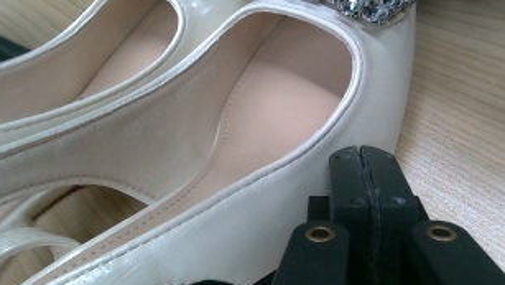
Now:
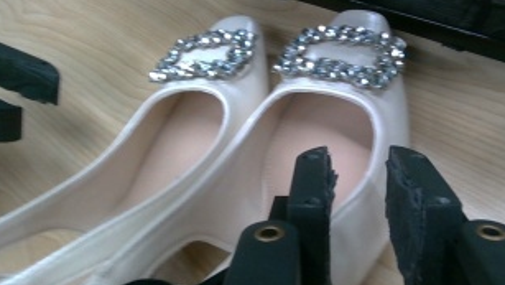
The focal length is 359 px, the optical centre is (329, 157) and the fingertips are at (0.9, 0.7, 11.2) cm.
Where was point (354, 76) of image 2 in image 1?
[343, 0]
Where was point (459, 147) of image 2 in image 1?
[476, 97]
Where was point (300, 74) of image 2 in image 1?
out of view
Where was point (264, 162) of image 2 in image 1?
[226, 101]
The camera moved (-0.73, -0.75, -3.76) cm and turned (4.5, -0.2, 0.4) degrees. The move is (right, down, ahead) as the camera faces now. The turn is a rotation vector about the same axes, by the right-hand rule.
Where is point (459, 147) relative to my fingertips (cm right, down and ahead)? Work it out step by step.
Match in image 1: (476, 97)
Lens distortion: small
Corrected for the turn = (476, 97) rotated by (-4.5, 0.2, -0.4) degrees = (476, 125)
Disparity in y = 125 - 147 = -22 px
Pixels from centre = 125 - 157 = -32 px
Depth = (focal length * move down - pixels from centre * move ahead) / disparity = (359 * (-0.75) - (-32) * (-3.76)) / (-22) = (-269.25 - 120.32) / (-22) = -389.57 / (-22) = 17.7 cm
Right of the camera = (x - centre x) * depth / focal length = (459 - 329) * 17.7 / 359 = 6.4 cm
Down from the camera = (y - centre y) * depth / focal length = (147 - 157) * 17.7 / 359 = -0.5 cm
From the fingertips = (right, down, depth) - fingertips = (6.4, -0.5, 17.7) - (0.9, 0.7, 11.2) = (5.5, -1.2, 6.5) cm
Is that point where the fingertips would close? no
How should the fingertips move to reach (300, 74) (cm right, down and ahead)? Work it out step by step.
Match in image 1: out of view, so can't triangulate
Estimated depth ~ 16.7 cm
Right of the camera = (x - centre x) * depth / focal length = (300 - 329) * 16.7 / 359 = -1.3 cm
Down from the camera = (y - centre y) * depth / focal length = (74 - 157) * 16.7 / 359 = -3.9 cm
From the fingertips = (right, down, depth) - fingertips = (-1.3, -3.9, 16.7) - (0.9, 0.7, 11.2) = (-2.2, -4.6, 5.5) cm
Is that point where the fingertips would close? no
